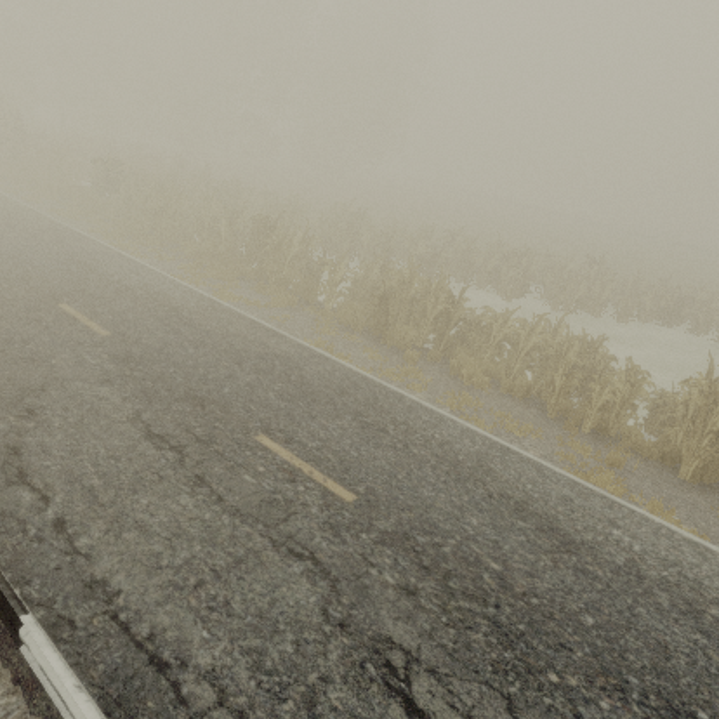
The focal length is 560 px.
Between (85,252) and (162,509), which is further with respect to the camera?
(85,252)

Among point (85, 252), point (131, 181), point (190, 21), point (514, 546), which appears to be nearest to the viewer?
point (514, 546)

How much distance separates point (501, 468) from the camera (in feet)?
29.0

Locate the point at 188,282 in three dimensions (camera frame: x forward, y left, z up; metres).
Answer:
(14.53, 4.62, 2.10)

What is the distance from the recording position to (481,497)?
7.90 m

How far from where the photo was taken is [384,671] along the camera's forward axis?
16.6 ft

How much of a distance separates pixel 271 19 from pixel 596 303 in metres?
32.9

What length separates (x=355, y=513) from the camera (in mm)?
6916

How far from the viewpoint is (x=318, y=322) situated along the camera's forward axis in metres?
13.8

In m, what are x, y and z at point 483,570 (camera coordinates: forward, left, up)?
(6.52, -1.37, -2.35)

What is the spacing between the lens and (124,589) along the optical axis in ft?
17.1

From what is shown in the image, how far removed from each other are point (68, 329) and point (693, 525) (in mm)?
10895

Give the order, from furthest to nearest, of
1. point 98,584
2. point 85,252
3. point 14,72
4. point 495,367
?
point 14,72 → point 85,252 → point 495,367 → point 98,584

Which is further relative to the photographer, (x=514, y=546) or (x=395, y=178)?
(x=395, y=178)

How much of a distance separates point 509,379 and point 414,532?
6173mm

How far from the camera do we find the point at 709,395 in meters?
9.79

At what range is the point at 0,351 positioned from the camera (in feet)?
28.4

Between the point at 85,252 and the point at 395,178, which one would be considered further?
the point at 395,178

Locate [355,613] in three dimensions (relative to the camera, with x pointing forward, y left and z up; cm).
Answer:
(554, 6, -245)
